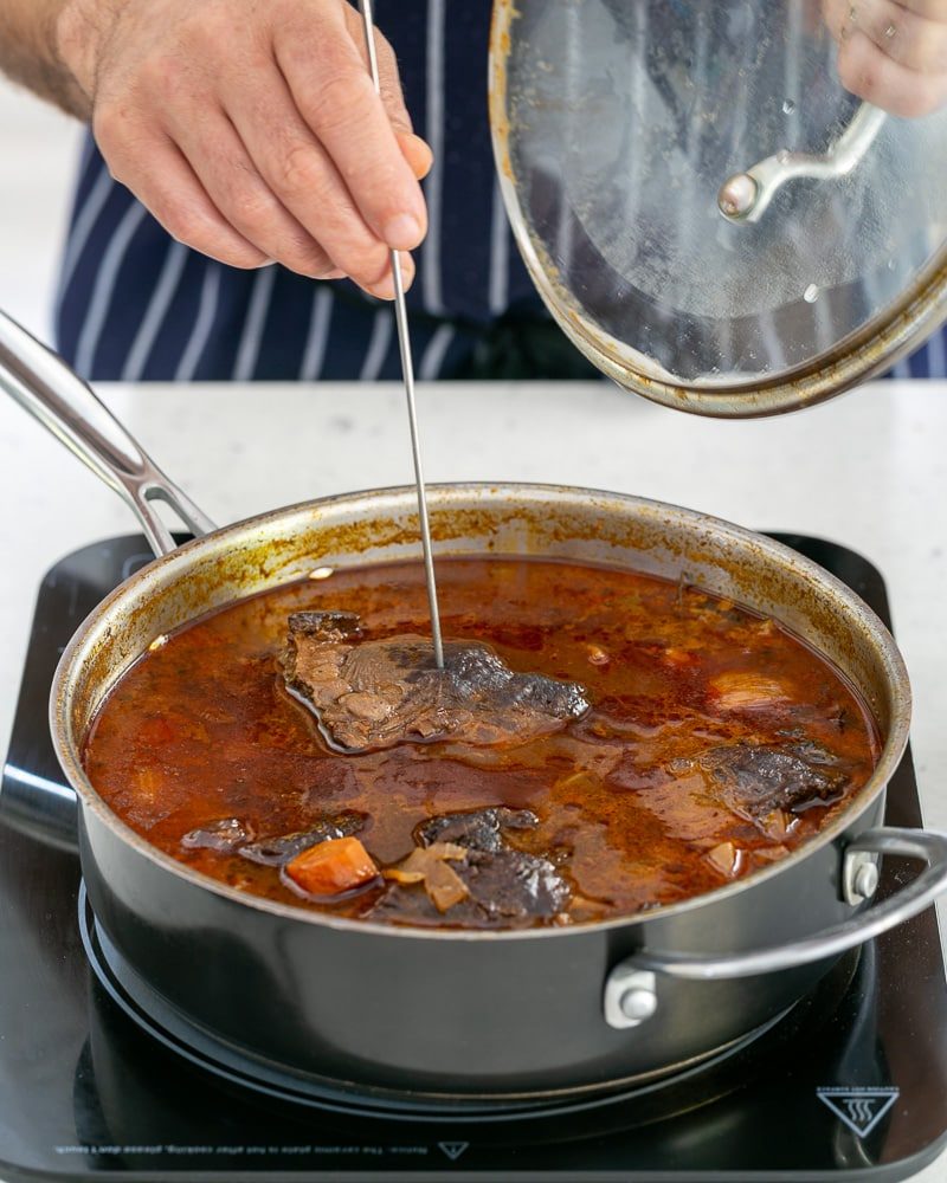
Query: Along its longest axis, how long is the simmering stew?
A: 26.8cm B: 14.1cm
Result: A
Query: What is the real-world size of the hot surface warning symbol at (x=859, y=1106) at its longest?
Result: 2.1cm.
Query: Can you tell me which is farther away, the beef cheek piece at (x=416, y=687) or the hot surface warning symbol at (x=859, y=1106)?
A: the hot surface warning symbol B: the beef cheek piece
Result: B
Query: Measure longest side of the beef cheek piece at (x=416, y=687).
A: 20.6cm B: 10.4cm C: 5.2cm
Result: B
